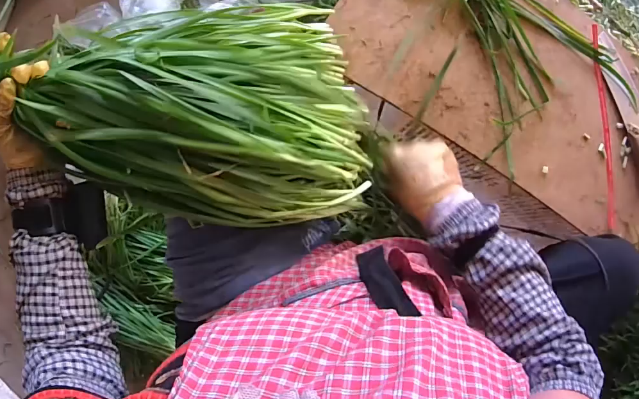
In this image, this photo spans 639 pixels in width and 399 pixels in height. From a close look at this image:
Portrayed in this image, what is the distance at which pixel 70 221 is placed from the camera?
1.147 ft

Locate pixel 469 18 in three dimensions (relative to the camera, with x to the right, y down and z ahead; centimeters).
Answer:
(22.3, -25.2, 49.4)

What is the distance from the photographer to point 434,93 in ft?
1.64

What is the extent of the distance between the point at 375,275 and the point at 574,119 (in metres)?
0.41

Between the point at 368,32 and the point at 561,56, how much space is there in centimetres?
32.3

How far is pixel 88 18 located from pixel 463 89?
3.026 ft

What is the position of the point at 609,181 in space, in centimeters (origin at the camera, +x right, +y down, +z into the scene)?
(47.5, -1.1, 51.2)

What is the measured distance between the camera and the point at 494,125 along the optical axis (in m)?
0.50

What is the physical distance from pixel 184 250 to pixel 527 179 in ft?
1.53

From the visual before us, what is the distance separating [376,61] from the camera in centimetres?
49.9

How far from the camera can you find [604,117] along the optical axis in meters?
0.52

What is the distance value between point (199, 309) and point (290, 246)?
0.440 ft

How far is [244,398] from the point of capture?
0.21 metres

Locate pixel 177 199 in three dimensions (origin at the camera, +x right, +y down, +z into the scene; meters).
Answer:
(-0.133, 0.002, 0.353)

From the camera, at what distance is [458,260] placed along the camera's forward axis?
423 mm

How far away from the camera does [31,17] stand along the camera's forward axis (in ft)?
2.92

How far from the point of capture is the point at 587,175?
0.51m
